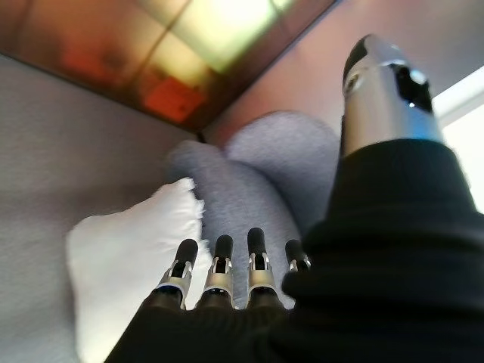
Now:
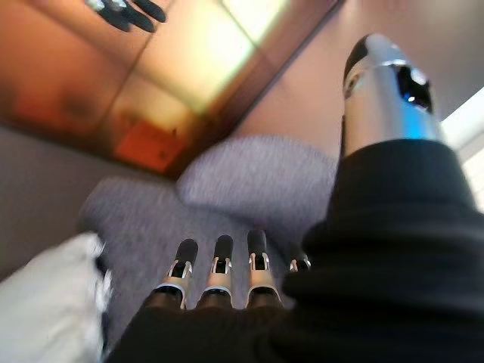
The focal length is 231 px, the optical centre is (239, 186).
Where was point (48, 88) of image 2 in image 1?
[95, 43]
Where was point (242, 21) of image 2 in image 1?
out of view
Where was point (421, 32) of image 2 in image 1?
[420, 27]
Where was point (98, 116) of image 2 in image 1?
[134, 70]
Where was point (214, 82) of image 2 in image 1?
[237, 44]
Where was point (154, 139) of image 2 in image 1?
[178, 94]
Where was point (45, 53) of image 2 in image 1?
[96, 11]
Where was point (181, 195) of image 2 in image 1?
[226, 153]
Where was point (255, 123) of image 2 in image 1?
[268, 85]
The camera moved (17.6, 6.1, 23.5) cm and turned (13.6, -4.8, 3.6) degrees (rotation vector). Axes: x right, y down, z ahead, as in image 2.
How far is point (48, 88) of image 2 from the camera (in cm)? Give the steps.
In image 1: (95, 43)
Lens distortion: small
Corrected for the turn = (95, 43) rotated by (-13.6, 4.8, -3.6) degrees = (127, 122)
Disparity in x = 127 − 48 = 79 px
Pixels from centre = 127 − 239 = -112 px
Depth = (focal length × move right − pixels from centre × move ahead) ÷ disparity = (231 × 17.6 − (-112) × 23.5) ÷ 79 = (4065.6 − (-2632)) ÷ 79 = 6697.6 ÷ 79 = 84.8 cm
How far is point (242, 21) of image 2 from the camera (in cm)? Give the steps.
In image 1: out of view, so can't triangulate
Estimated depth ≈ 95.1 cm
